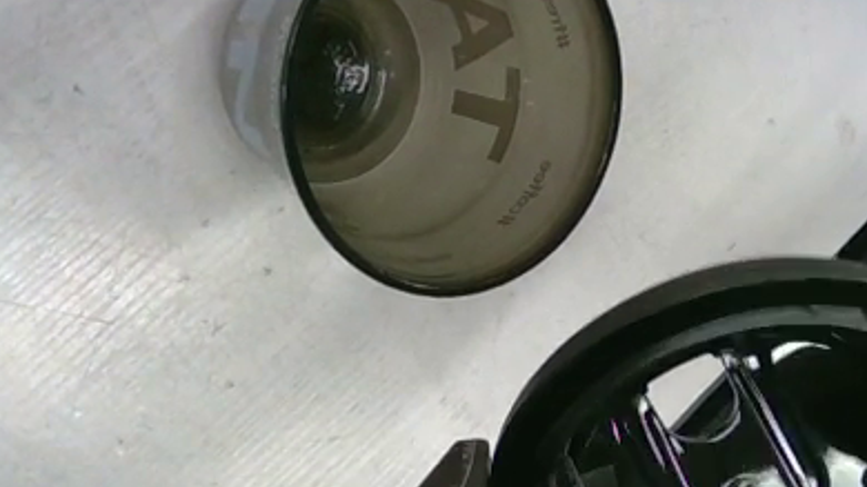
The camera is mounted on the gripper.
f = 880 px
(1) Wiping the photo from its right edge toward its left edge, which gets reached sooner, the black lid or the takeout coffee?
Solution: the black lid
(2) Which side edge, right or left, would the black lid leave the frame through if it took the longest horizontal path out?
Solution: left
